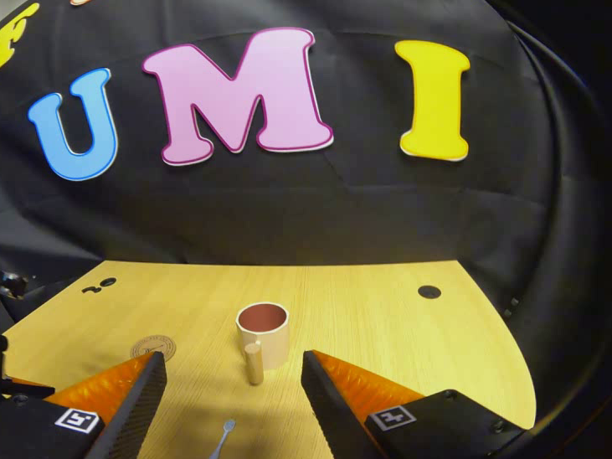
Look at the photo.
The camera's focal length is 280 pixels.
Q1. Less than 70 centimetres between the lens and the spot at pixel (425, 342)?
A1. Yes

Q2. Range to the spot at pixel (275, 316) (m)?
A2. Somewhere near 0.39 metres.

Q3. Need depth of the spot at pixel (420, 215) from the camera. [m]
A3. Depth: 0.61 metres.

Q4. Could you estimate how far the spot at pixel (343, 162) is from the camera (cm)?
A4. The camera is 54 centimetres from the spot at pixel (343, 162).

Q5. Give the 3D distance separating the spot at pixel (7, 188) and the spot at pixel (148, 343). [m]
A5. About 0.81 metres apart.

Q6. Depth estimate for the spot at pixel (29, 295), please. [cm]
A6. I'd estimate 57 centimetres.

